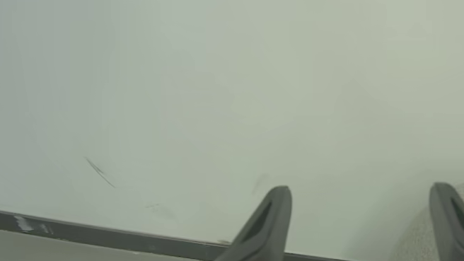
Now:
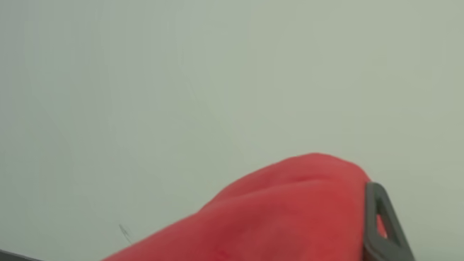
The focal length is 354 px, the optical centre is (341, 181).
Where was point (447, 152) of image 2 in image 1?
out of view
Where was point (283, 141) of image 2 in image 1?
[278, 7]
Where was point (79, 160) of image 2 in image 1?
[12, 80]
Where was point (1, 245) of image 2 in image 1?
out of view
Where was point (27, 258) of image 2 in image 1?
[1, 212]
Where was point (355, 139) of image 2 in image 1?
out of view
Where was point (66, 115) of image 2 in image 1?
out of view
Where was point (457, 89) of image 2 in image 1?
out of view
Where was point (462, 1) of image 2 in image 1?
out of view
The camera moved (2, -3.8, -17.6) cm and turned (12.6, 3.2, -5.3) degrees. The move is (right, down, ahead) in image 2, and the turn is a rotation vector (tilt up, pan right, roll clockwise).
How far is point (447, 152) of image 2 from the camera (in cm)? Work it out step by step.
Match in image 1: out of view, so can't triangulate
Estimated depth ≈ 53.3 cm
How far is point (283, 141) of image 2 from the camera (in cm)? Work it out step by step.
Match in image 1: (278, 7)
Lens distortion: small
Corrected for the turn = (278, 7) rotated by (-12.6, -3.2, 5.3) degrees = (275, 89)
Shift in y = 89 − 141 = -52 px
Pixels from centre = 89 − 181 = -92 px
Depth = (focal length × move down − pixels from centre × move ahead) / shift = (354 × (-3.8) − (-92) × (-17.6)) / (-52) = (-1345.2 − 1619.2) / (-52) = -2964.4 / (-52) = 57.0 cm
